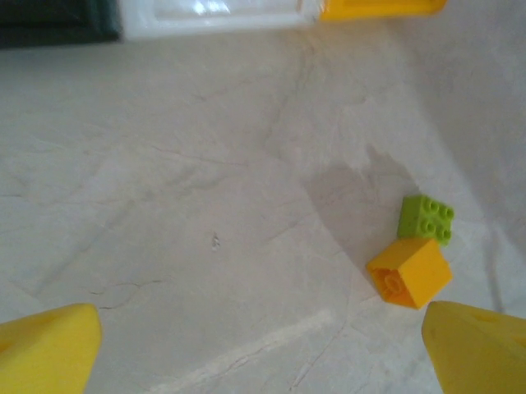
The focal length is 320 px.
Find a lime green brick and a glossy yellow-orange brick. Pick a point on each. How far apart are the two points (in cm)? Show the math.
Lime green brick: at (427, 218), depth ≈ 23.3 cm
Glossy yellow-orange brick: at (409, 272), depth ≈ 20.5 cm
Gap across the image ≈ 4.2 cm
Depth gap = 23.3 - 20.5 = 2.8 cm
Straight-line distance = sqrt(gap across the image^2 + depth gap^2) = sqrt(4.2^2 + 2.8^2) = 5.0 cm
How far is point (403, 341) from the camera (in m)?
0.235
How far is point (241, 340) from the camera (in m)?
0.193
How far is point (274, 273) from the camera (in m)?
0.207
